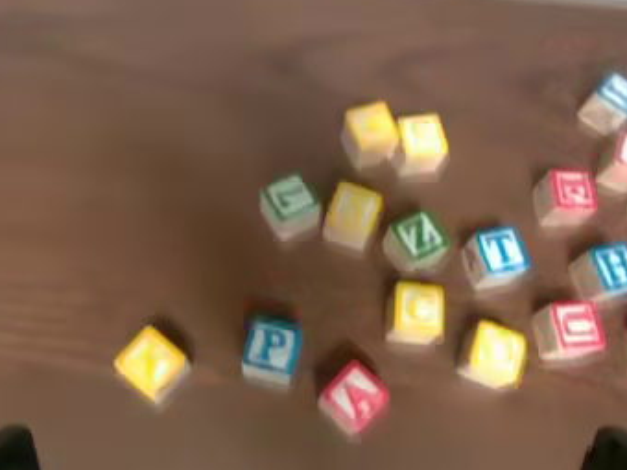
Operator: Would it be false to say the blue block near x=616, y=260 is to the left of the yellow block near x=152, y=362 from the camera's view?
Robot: yes
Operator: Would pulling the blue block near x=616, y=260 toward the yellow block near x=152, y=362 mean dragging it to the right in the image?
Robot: no
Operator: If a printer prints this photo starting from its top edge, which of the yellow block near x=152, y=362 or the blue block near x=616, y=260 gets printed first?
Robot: the blue block
